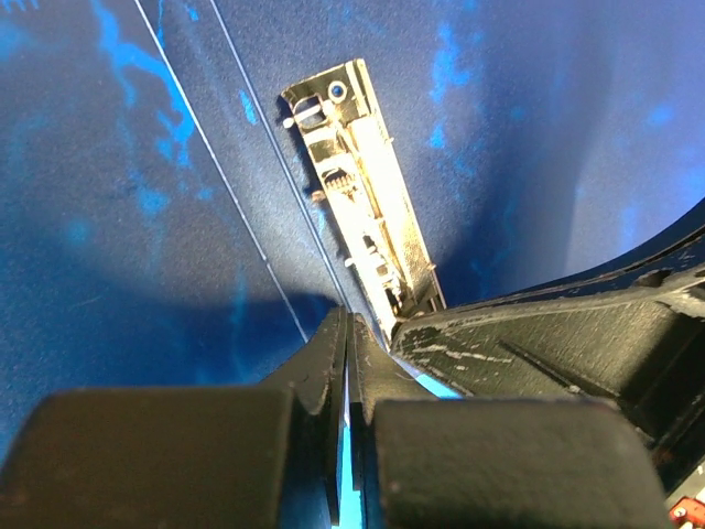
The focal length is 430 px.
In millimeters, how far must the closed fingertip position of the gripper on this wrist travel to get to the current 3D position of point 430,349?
32

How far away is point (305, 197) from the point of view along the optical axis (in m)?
0.14

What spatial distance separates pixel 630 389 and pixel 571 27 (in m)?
0.14

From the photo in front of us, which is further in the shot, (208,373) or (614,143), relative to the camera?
(614,143)

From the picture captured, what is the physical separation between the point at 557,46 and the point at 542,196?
58 millimetres

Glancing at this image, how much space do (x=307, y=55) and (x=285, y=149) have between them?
0.03 meters

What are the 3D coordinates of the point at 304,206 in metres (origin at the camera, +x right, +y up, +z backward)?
(-0.016, 0.020, -0.140)

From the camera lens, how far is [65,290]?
4.63 inches

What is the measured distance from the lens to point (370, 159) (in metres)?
0.14

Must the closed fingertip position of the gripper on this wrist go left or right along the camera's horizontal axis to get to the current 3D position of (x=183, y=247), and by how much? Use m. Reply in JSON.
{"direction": "left", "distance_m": 0.049}

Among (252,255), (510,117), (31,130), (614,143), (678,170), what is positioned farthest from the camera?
(678,170)

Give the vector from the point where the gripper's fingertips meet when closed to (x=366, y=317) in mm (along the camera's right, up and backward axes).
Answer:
(6, 1, -6)

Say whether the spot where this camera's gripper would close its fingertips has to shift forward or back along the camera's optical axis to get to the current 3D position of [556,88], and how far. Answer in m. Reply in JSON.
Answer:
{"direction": "forward", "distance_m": 0.021}

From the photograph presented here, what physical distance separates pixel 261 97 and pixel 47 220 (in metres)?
0.07

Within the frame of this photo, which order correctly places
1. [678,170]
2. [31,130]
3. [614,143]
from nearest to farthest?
[31,130], [614,143], [678,170]

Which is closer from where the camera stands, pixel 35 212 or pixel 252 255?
pixel 35 212

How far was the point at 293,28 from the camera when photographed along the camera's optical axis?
0.13m

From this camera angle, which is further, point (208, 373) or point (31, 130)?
point (208, 373)

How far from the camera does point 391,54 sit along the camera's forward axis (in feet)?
0.46

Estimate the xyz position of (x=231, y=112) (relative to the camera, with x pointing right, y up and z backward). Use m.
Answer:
(-0.036, 0.046, -0.125)

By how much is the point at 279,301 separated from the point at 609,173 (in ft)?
0.52

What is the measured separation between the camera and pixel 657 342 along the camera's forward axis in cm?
12.3

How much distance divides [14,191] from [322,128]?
85mm

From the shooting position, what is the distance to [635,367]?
0.419 ft

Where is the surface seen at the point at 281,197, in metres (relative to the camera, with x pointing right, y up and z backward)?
(-0.023, 0.022, -0.136)

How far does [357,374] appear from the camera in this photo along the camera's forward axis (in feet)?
0.30

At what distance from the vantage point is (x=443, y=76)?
0.490 feet
